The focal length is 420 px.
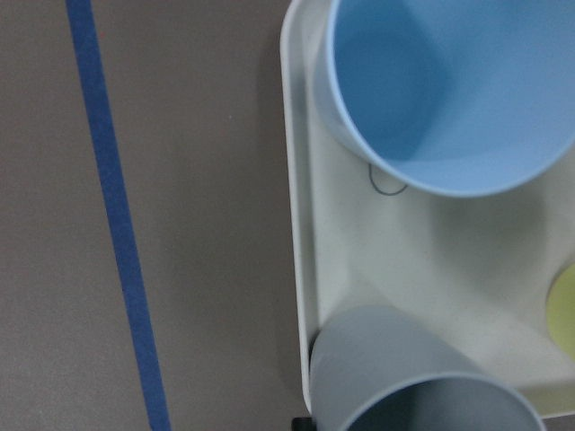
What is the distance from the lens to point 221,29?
0.583ft

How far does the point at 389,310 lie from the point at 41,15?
0.649ft

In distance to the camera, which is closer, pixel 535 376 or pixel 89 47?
pixel 89 47

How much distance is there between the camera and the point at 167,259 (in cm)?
19.2

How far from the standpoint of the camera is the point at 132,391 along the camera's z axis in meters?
0.20

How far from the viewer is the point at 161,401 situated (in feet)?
0.67

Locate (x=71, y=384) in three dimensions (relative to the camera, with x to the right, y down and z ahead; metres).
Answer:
(-0.103, 0.079, 0.198)

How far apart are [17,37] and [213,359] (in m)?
0.17

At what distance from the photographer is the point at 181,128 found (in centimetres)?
18.3

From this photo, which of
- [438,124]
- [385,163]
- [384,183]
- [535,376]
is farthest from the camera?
[535,376]

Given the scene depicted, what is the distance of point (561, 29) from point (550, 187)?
108 mm

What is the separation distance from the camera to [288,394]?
8.31 inches

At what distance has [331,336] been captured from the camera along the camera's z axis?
7.44 inches

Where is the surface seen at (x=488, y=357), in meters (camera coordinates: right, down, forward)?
(0.105, 0.073, 0.218)

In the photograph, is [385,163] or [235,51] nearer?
[385,163]

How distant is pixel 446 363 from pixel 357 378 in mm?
34

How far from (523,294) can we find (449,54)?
0.420 feet

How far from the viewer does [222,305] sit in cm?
19.9

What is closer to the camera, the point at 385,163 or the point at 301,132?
the point at 385,163

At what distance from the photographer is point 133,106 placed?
17.9 centimetres

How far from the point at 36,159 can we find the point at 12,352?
9.0cm

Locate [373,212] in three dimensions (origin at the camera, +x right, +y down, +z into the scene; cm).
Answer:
(4.0, -0.3, 19.7)

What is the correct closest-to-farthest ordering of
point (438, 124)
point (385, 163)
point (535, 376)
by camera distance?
point (385, 163), point (438, 124), point (535, 376)
